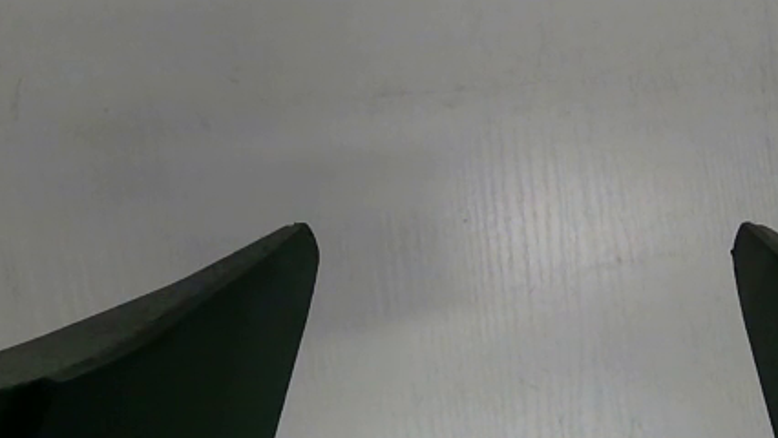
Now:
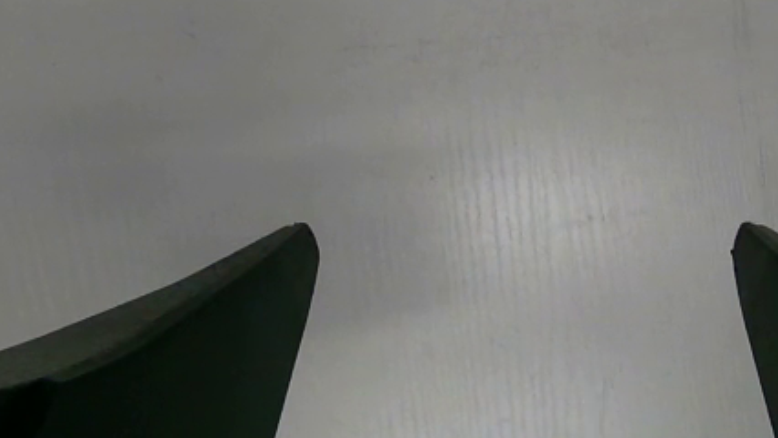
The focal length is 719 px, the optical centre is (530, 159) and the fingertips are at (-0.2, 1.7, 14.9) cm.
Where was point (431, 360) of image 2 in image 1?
[462, 397]
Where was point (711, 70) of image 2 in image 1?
[739, 114]
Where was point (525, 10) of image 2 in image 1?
[557, 54]
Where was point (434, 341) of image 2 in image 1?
[465, 379]
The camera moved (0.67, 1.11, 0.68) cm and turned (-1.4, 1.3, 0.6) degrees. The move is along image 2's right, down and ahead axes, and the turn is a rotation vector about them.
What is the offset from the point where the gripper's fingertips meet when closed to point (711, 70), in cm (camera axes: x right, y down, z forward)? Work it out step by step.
Match in image 1: (739, 114)
Lens distortion: small
With the camera's turn undone = (739, 114) rotated by (1.4, -1.3, -0.6) degrees = (721, 95)
Parallax in y = 95 - 70 = 25 px
Pixels from centre = 95 - 159 = -64 px
Depth = (focal length × move down - pixels from centre × move ahead) / parallax = (719 × 1.11 - (-64) × 0.68) / 25 = (798.09 - (-43.52)) / 25 = 841.61 / 25 = 33.7 cm
Right of the camera = (x - centre x) × depth / focal length = (711 - 530) × 33.7 / 719 = 8.5 cm
Down from the camera = (y - centre y) × depth / focal length = (70 - 159) × 33.7 / 719 = -4.2 cm
From the fingertips = (right, down, depth) - fingertips = (8.5, -4.2, 33.7) - (-0.2, 1.7, 14.9) = (8.7, -5.9, 18.8) cm
If I closed now, would that point be between the fingertips? no
